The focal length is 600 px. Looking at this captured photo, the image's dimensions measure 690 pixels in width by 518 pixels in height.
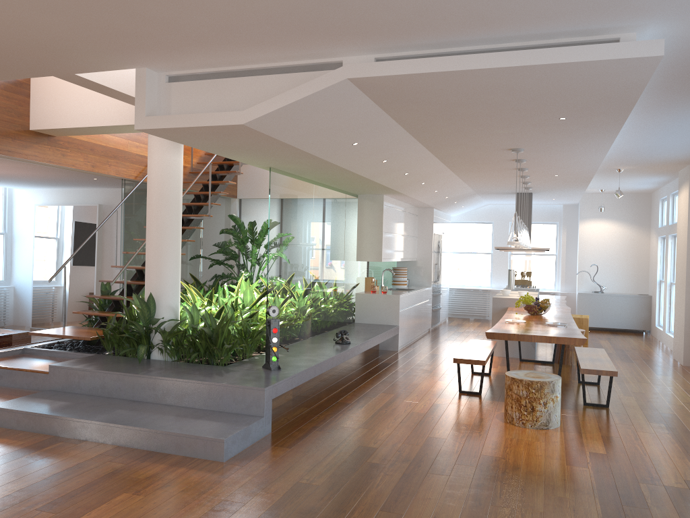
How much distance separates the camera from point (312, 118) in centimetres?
433

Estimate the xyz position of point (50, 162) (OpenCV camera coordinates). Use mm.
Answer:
(-3120, -1023, 6323)

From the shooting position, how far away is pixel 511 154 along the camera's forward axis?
21.3 ft

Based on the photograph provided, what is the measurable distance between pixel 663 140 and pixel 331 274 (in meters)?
4.16

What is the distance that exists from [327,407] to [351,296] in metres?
3.35

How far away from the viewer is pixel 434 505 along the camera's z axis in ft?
11.1

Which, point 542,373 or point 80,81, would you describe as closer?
point 80,81

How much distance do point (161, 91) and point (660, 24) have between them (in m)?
3.27

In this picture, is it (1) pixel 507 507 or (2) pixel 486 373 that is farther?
(2) pixel 486 373

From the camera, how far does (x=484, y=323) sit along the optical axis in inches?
489

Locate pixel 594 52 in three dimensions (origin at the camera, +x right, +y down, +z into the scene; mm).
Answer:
(1391, -1147, 3328)

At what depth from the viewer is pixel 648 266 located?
11.7 meters

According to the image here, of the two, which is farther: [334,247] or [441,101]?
[334,247]

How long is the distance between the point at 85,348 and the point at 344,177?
10.9 ft

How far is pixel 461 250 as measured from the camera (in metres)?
13.5

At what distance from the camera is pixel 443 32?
136 inches

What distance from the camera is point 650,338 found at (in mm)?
10763

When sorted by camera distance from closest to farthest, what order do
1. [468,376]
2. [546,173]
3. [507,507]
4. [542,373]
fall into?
1. [507,507]
2. [542,373]
3. [468,376]
4. [546,173]

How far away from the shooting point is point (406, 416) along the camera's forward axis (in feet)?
17.1

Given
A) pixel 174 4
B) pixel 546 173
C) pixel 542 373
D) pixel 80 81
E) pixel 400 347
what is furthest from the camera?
pixel 400 347

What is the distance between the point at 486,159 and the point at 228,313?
3.47 metres

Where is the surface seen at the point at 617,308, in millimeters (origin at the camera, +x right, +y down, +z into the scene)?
(5247, 953, 11504)

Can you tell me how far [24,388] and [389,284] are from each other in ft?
21.8
